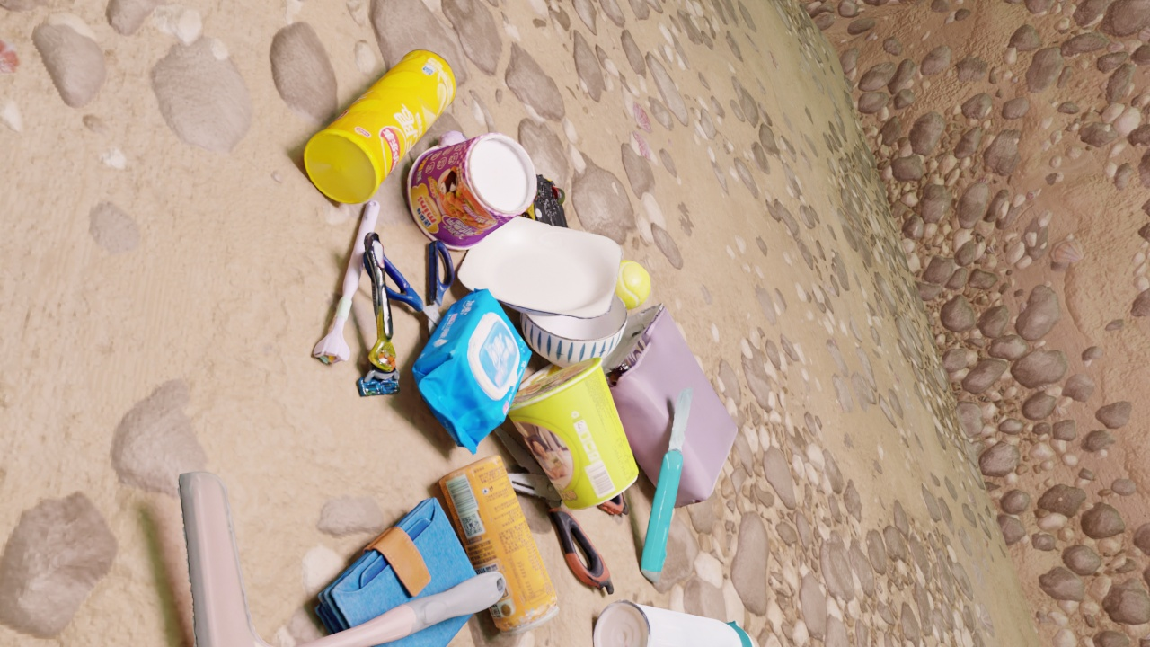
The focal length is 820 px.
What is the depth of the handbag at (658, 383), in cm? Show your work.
Edge pixels: (621, 338), (713, 491)
Real size ≈ 21.2 cm
Size in the image = √((713 - 621)² + (491 - 338)²) = 179 px
Depth = focal length × real size / size in the image = 820 × 21.2 / 179 = 97.1 cm
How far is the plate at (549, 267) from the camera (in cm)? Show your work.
Edge pixels: (466, 253), (616, 287)
Real size ≈ 16.6 cm
Size in the image = √((616 - 466)² + (287 - 253)²) = 154 px
Depth = focal length × real size / size in the image = 820 × 16.6 / 154 = 88.4 cm
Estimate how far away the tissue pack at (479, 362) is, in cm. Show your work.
Edge pixels: (511, 322), (431, 412)
Real size ≈ 11.2 cm
Size in the image = √((511 - 431)² + (412 - 322)²) = 120 px
Depth = focal length × real size / size in the image = 820 × 11.2 / 120 = 76.5 cm
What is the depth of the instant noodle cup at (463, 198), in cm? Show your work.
Edge pixels: (406, 189), (536, 189)
Real size ≈ 13.2 cm
Size in the image = 536 - 406 = 130 px
Depth = focal length × real size / size in the image = 820 × 13.2 / 130 = 83.3 cm
